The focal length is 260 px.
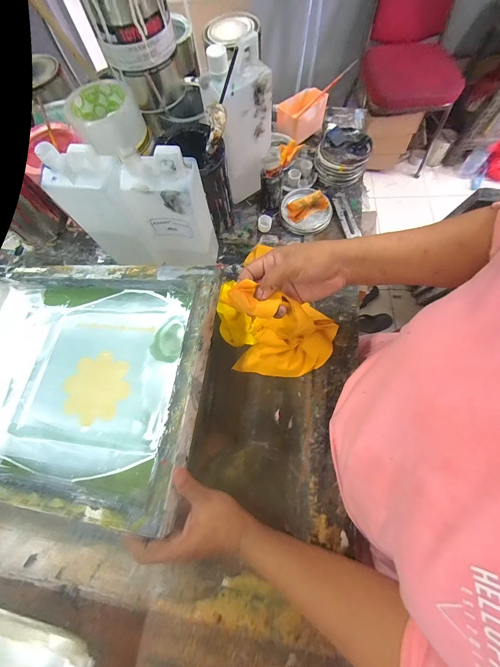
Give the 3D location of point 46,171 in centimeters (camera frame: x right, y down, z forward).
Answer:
(-25.9, -20.7, 33.4)

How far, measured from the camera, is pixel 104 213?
0.379 metres

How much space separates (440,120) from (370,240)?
1.895 meters

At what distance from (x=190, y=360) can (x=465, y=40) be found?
2217 millimetres

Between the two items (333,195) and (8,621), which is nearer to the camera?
(8,621)

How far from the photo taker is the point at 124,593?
0.360 m

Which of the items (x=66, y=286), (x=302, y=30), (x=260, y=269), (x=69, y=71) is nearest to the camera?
(x=260, y=269)

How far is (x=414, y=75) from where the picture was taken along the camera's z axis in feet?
3.735

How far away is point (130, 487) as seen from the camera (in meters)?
0.339

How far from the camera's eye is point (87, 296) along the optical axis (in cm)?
46.5

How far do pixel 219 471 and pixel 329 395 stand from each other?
0.889 feet

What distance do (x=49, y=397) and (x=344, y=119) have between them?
850mm

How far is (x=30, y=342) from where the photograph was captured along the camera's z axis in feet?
1.501

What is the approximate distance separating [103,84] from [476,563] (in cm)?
64.3

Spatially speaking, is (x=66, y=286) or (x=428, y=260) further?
(x=66, y=286)

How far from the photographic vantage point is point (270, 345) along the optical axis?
1.333 feet

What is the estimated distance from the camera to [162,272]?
41.2 centimetres

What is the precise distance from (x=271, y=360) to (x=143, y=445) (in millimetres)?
223

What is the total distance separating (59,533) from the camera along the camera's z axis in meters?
0.389

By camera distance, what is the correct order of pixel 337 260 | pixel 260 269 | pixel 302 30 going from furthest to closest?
pixel 302 30 → pixel 260 269 → pixel 337 260

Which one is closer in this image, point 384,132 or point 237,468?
point 237,468

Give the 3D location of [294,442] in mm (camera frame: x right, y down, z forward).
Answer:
(69, 169, 408)

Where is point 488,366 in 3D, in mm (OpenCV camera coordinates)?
(164, 23, 180)
